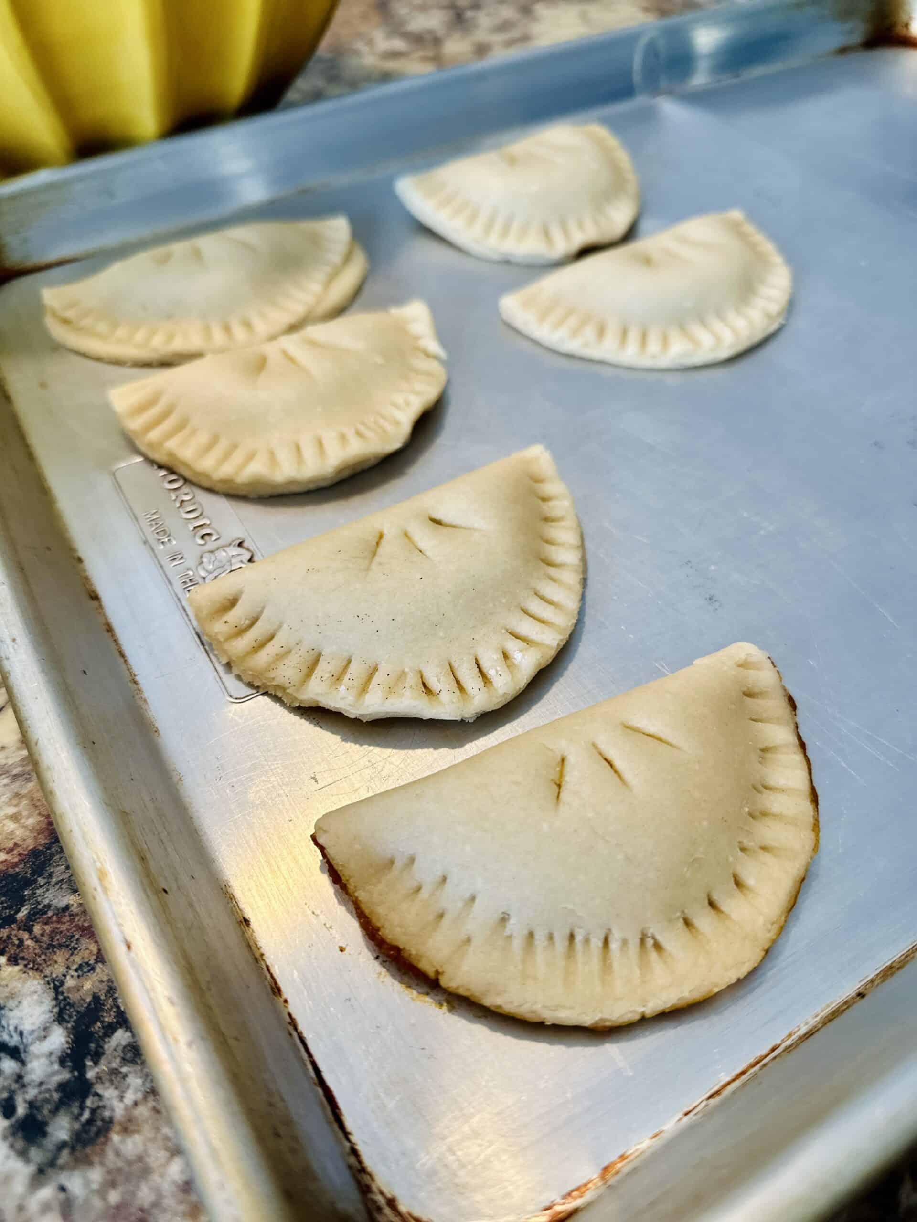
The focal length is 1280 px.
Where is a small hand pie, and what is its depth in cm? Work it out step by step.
Location: (597, 849)
Edges: (369, 923), (810, 784)
Apparent size = √((810 − 369)² + (923 − 784)²) = 462 px
Actual size ≈ 9.7 cm
Depth = focal length × actual size ÷ apparent size = 1280 × 9.7 ÷ 462 = 26.9 cm
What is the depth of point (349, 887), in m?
0.267
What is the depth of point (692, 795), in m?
0.274
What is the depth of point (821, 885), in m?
0.277
